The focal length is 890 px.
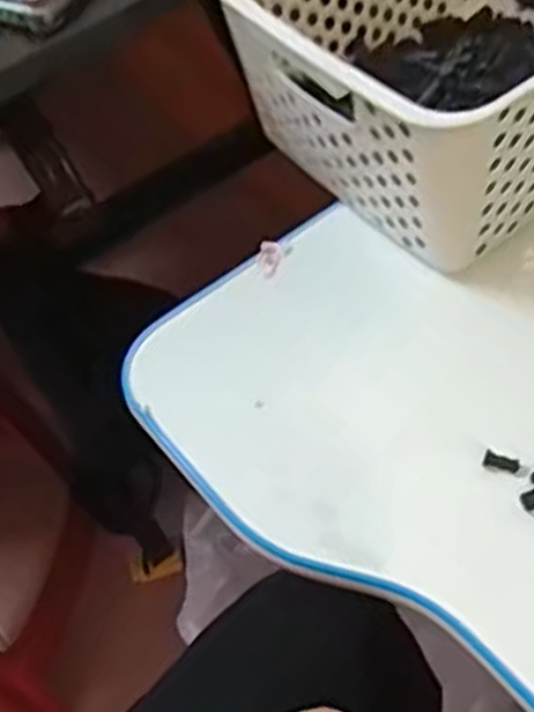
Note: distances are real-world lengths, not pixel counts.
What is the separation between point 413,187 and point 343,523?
0.543 ft

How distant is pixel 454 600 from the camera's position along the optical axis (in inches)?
14.34

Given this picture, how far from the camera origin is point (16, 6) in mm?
473

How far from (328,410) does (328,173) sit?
0.140 meters

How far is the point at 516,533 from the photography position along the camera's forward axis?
1.232 feet

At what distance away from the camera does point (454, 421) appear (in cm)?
41.3

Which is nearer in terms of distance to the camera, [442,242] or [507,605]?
[507,605]

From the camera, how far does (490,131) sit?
1.290 feet

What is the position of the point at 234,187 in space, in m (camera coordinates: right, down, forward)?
(-0.026, -0.143, 0.787)

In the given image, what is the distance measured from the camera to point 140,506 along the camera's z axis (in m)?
1.022

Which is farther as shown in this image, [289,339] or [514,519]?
[289,339]

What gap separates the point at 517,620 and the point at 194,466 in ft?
0.538

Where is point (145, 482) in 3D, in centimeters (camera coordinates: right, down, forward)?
(-13.7, 14.7, 102.3)

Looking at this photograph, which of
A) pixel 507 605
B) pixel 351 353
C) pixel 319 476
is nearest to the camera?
pixel 507 605

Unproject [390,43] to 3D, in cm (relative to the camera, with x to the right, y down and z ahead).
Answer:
(8.1, -20.1, 58.6)

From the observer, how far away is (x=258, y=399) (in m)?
0.441

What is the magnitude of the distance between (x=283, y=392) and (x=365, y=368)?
0.043m

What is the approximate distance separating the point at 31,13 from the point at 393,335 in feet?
0.796

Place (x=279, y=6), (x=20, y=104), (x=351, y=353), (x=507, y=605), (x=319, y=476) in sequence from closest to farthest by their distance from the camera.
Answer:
(x=507, y=605) → (x=319, y=476) → (x=351, y=353) → (x=279, y=6) → (x=20, y=104)

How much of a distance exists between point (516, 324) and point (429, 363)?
0.050 meters

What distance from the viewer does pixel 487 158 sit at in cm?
40.8

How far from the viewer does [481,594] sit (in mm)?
363

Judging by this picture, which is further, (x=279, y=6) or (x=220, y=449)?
(x=279, y=6)
